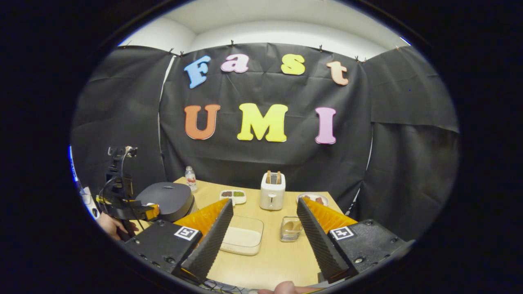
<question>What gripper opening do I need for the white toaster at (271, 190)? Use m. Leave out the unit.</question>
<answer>0.119</answer>
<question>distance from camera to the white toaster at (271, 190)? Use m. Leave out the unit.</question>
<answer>0.605</answer>
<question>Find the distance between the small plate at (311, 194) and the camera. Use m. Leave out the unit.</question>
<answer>0.765</answer>
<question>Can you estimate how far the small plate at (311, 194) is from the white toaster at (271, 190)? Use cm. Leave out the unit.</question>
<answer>33.2</answer>
